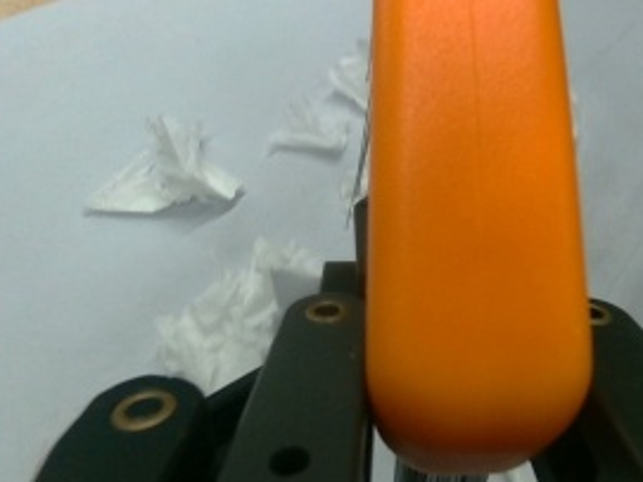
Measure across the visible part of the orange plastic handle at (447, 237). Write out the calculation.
True size ≈ 2.7 cm
Edges: (368, 237), (580, 237)
Size in the image = 580 - 368 = 212 px
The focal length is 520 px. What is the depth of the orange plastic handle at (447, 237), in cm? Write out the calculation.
Distance = focal length · true size / size in the image = 520 · 2.7 / 212 = 6.6 cm
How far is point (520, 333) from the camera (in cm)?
6.2
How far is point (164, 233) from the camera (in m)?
0.237
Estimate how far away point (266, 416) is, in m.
0.062
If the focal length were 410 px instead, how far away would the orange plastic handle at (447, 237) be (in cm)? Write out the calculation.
Distance = focal length · true size / size in the image = 410 · 2.7 / 212 = 5.2 cm
